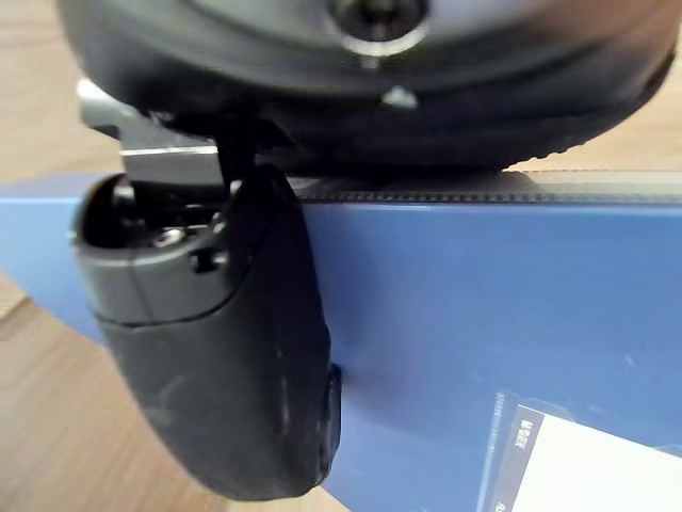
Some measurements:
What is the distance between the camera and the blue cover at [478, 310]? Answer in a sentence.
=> The image puts the blue cover at [478, 310] at a depth of 7.2 centimeters.
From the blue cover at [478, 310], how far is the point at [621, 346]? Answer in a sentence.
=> In the real scene, the blue cover at [478, 310] and the point at [621, 346] are separated by 3.1 centimeters, point to point.
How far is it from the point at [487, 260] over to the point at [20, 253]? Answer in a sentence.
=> In the real scene, the point at [487, 260] and the point at [20, 253] are separated by 15.8 centimeters, point to point.
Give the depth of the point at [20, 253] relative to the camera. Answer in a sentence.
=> Measured from the camera, the point at [20, 253] is 11.6 centimeters away.
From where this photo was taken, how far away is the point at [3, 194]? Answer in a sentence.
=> The point at [3, 194] has a depth from the camera of 10.7 centimeters.
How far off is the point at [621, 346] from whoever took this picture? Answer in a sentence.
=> The point at [621, 346] lies at roughly 6.9 centimeters from the camera.
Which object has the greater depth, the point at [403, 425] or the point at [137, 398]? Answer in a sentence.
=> Between the point at [403, 425] and the point at [137, 398], the object deeper in the scene is the point at [403, 425].
